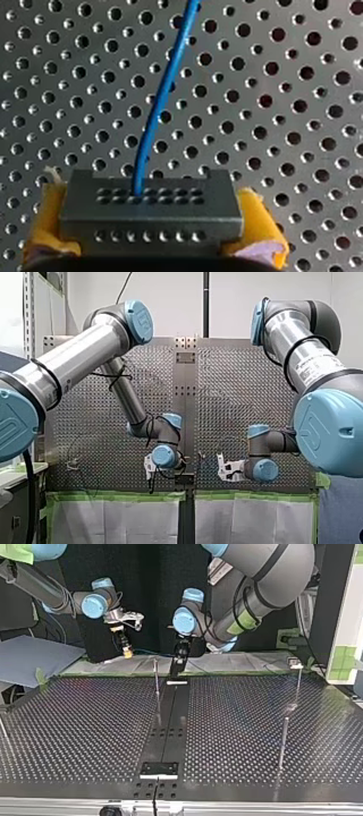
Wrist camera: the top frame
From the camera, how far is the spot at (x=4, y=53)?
331 mm
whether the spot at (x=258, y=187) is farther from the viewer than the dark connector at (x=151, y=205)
yes
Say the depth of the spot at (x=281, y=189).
323 mm
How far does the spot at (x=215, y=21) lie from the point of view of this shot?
307 mm
